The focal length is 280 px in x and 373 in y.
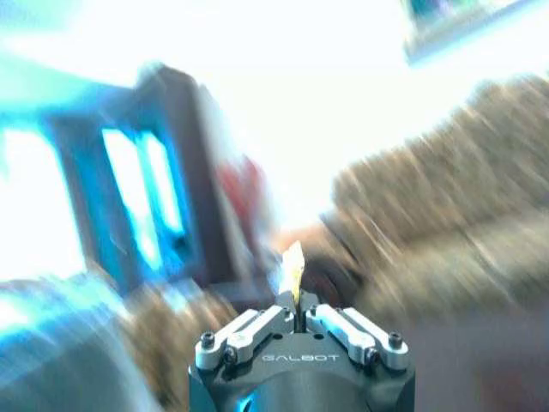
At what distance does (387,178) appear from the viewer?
3.966ft

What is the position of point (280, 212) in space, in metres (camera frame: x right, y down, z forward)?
(0.024, 0.013, 1.730)

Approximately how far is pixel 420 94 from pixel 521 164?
0.47 metres

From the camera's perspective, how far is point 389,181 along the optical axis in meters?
1.20

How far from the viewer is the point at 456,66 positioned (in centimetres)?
118.9

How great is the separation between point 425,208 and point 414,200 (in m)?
0.04

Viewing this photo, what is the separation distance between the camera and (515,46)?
1085 mm

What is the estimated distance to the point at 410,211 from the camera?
1152 mm

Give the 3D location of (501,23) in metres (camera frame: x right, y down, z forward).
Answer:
(0.887, -0.549, 1.094)

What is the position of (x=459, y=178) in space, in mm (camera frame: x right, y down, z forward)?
(693, -87, 1051)

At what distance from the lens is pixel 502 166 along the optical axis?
96.8cm

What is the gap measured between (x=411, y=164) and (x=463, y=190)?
204 mm

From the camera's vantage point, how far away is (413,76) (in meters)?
1.28

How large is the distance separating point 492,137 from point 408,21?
0.55 m

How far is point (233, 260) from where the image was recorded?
2.00 m

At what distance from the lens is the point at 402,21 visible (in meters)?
1.26

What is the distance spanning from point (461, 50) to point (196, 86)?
154.9 cm

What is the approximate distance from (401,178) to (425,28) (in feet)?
1.69
